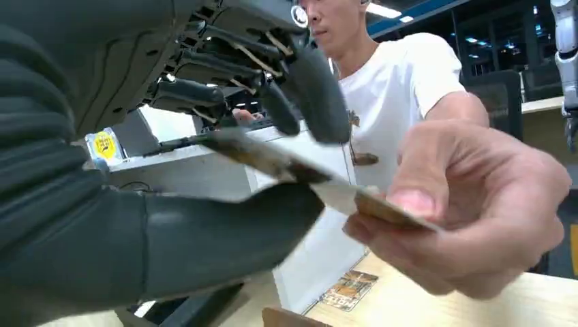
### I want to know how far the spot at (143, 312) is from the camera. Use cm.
40.9 centimetres

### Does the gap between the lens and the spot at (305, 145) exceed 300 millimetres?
yes

